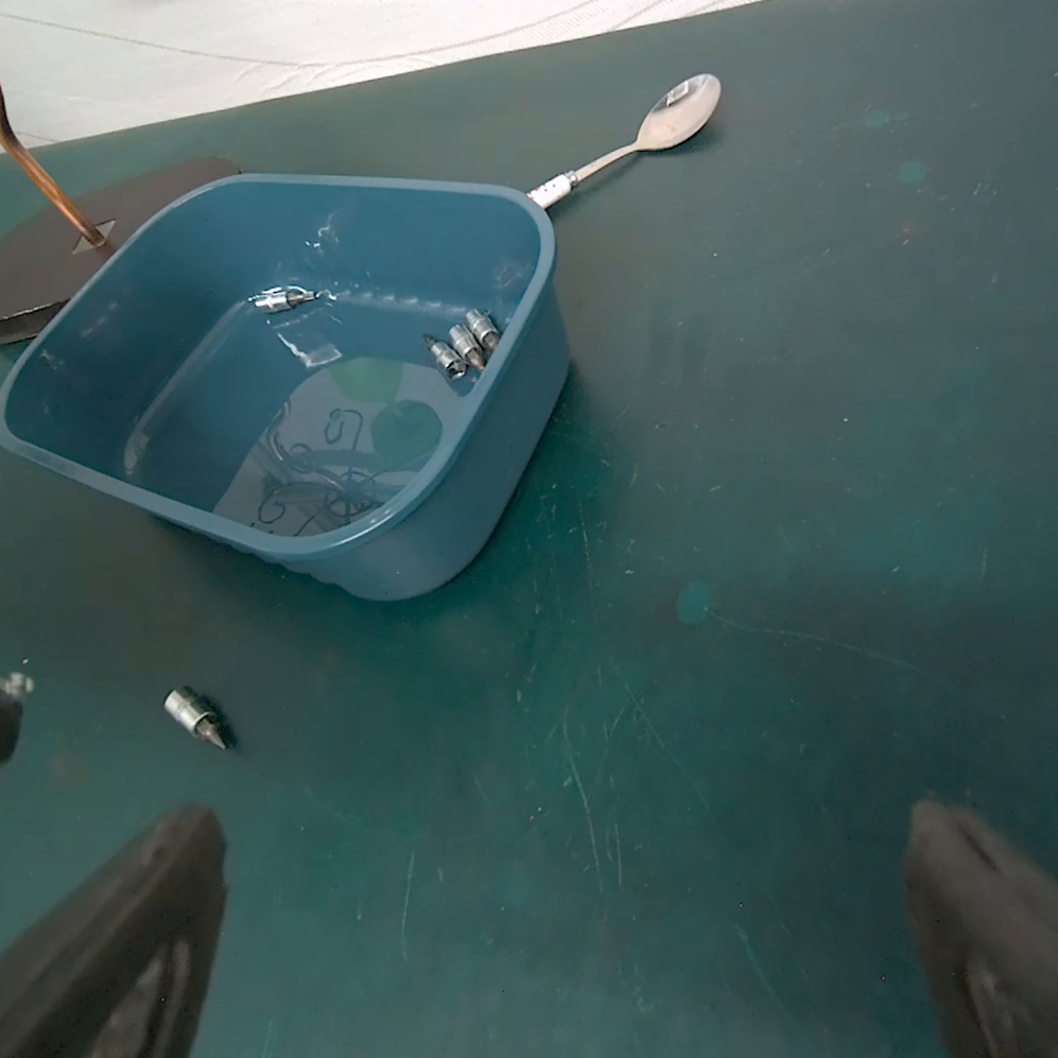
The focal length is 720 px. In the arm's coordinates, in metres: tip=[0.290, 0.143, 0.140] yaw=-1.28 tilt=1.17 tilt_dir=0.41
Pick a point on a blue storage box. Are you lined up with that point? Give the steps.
Blue storage box: pixel (287, 431)
Where the gripper would land if it went straight down: (674, 974)
Error right in the picture: about -0.164 m
Error up in the picture: about 0.208 m
Picture right, in the arm's axes = (cos(yaw), sin(yaw)) = (cos(-1.28), sin(-1.28)) = (0.287, -0.958)
Picture up, in the arm's axes = (-sin(yaw), cos(yaw)) = (0.958, 0.287)
Move = error right * picture right + error up * picture up = -0.164 * (0.287, -0.958) + 0.208 * (0.958, 0.287) = (0.152, 0.217) m
Target = tip + move = (0.290, 0.143) + (0.152, 0.217) = (0.442, 0.360) m
Distance to move = sqrt(0.152^2 + 0.217^2) = 0.265 m
Lined up (within 0.02 m)? 0.265 >= 0.02, so no
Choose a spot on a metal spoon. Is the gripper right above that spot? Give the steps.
Metal spoon: pixel (682, 108)
Where the gripper would land if it went straight down: (674, 974)
Error right in the picture: about 0.049 m
Error up in the picture: about 0.367 m
Picture right, in the arm's axes = (cos(yaw), sin(yaw)) = (cos(-1.28), sin(-1.28)) = (0.287, -0.958)
Picture up, in the arm's axes = (-sin(yaw), cos(yaw)) = (0.958, 0.287)
Move = error right * picture right + error up * picture up = 0.049 * (0.287, -0.958) + 0.367 * (0.958, 0.287) = (0.366, 0.058) m
Target = tip + move = (0.290, 0.143) + (0.366, 0.058) = (0.656, 0.201) m
Distance to move = sqrt(0.366^2 + 0.058^2) = 0.371 m
Lined up (within 0.02 m)? 0.371 >= 0.02, so no
